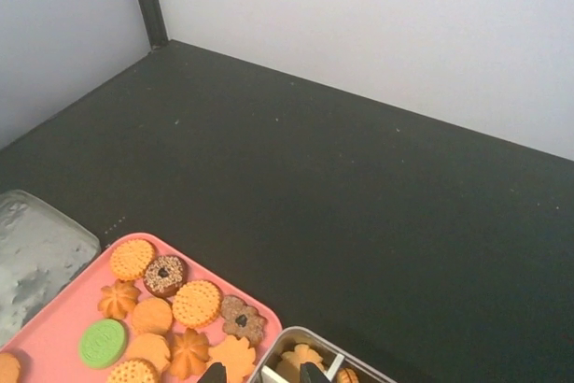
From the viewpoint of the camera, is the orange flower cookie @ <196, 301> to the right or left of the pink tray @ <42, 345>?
Right.
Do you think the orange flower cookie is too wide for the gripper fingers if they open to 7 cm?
No.
